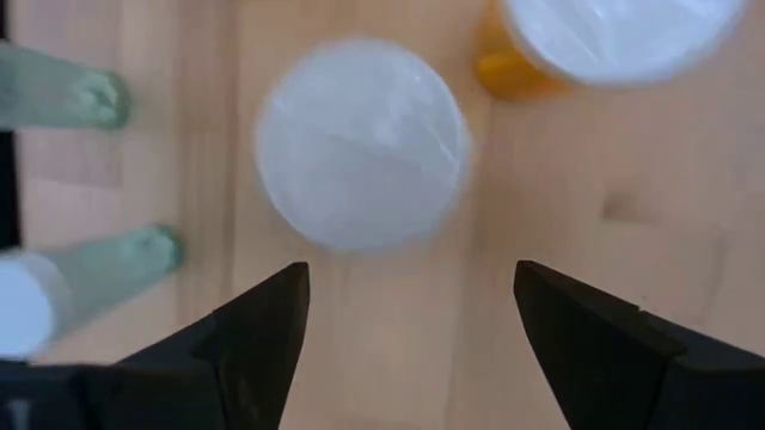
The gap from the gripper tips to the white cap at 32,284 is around 0.097 metres.
